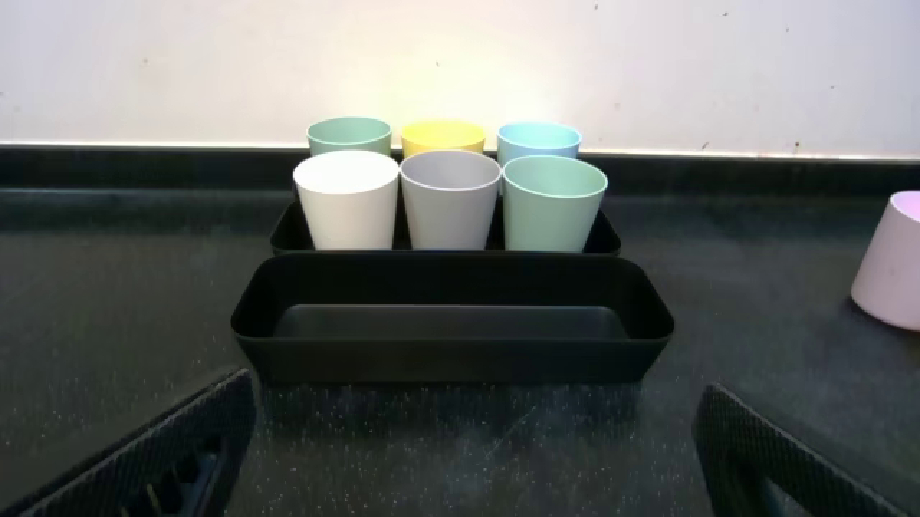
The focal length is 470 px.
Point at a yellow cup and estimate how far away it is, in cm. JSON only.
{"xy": [449, 135], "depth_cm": 49.0}
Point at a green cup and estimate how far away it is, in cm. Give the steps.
Pixel: (538, 223)
Opposite edges: (504, 202), (599, 205)
Span in pixels = sqrt((599 - 504)**2 + (205 - 202)**2) = 95 px
Real span ~ 7.5 cm
Distance from the camera = focal length * real span / span in pixels = 470 * 7.5 / 95 = 37.1 cm
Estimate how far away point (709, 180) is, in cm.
57.1
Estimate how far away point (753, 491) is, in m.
0.072
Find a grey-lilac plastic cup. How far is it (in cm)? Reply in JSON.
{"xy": [442, 170], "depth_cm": 41.3}
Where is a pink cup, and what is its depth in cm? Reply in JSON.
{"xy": [886, 285], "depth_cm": 36.5}
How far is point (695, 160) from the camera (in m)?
0.561
